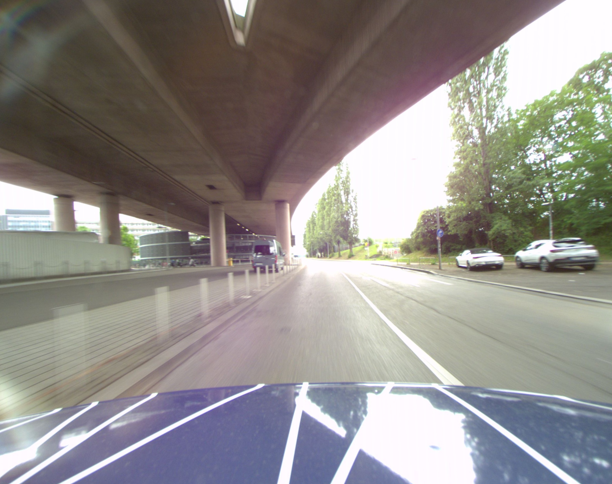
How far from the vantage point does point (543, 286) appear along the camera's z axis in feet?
33.0

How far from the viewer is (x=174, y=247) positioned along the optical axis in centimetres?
4814

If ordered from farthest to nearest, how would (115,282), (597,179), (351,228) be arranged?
1. (351,228)
2. (597,179)
3. (115,282)

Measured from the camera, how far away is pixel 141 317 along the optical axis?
640cm

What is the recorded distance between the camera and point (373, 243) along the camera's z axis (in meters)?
65.0

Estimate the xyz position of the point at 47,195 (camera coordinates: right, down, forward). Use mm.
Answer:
(-28410, -5076, 28060)

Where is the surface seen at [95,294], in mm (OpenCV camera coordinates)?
(-8086, 2027, 9606)

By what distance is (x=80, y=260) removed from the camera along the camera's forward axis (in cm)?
1957

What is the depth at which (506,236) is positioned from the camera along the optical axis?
75.9 ft

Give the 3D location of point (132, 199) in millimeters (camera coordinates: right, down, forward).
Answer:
(-21935, -5247, 32293)

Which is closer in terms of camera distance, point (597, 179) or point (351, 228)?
point (597, 179)

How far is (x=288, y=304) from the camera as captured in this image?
27.4 feet

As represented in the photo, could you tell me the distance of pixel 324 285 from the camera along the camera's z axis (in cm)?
1284

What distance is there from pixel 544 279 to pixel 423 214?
19059 mm

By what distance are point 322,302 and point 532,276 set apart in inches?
455

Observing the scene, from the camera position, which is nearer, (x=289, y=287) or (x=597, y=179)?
(x=289, y=287)

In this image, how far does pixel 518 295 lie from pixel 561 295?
3.60ft

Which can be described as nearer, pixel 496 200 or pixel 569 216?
pixel 569 216

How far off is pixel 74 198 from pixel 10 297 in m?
28.2

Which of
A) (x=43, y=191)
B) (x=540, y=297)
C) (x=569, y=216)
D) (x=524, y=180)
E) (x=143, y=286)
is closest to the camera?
(x=540, y=297)

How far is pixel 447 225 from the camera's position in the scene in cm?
2827

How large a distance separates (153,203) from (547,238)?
45897 millimetres

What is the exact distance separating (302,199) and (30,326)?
1663 inches
